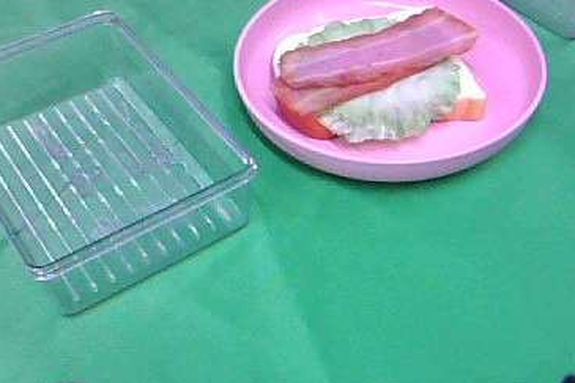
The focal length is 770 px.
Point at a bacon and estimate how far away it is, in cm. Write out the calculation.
Pixel: (393, 52)
Edges: (286, 83), (473, 26)
Apparent span = sqrt((473 - 286)**2 + (83 - 26)**2) = 195 px
Actual span ~ 13.6 cm
Depth = focal length * actual span / apparent span = 770 * 13.6 / 195 = 53.7 cm
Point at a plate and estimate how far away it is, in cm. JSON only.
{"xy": [504, 59], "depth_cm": 55.2}
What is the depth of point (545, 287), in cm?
44.0
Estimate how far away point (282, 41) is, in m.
0.562
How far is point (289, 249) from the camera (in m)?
0.459
